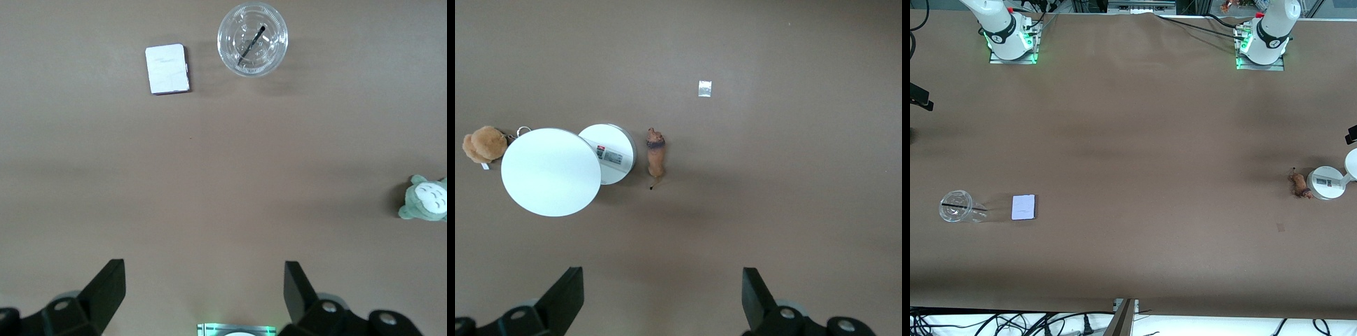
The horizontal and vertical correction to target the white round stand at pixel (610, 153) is 13 centimeters left and 6 centimeters up.
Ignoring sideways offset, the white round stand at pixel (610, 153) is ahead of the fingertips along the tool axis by 37 centimeters.
